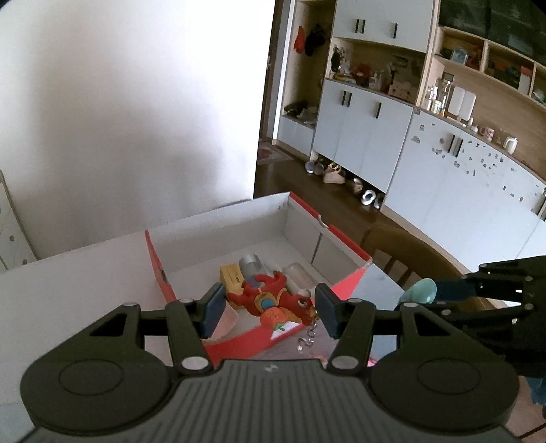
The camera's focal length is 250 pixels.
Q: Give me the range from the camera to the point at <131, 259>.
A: 44.6 centimetres
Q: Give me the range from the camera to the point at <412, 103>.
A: 163.1 centimetres
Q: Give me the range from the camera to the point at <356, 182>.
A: 231.0 centimetres
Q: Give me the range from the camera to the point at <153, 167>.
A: 108.2 centimetres
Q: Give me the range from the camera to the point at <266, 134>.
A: 317.7 centimetres
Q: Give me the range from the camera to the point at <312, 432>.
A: 3.5 centimetres
